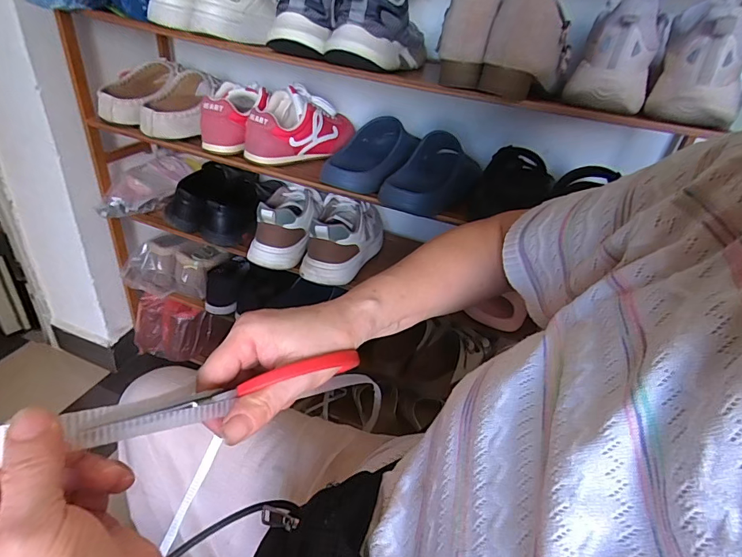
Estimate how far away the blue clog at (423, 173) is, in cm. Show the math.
Opposite edges: (454, 135), (388, 207)
True size ≈ 15.5 cm
Apparent size = sqrt((454 - 388)^2 + (207 - 135)^2) = 98 px
Focal length ≈ 430 px
Depth = focal length * true size / apparent size = 430 * 15.5 / 98 = 68.0 cm
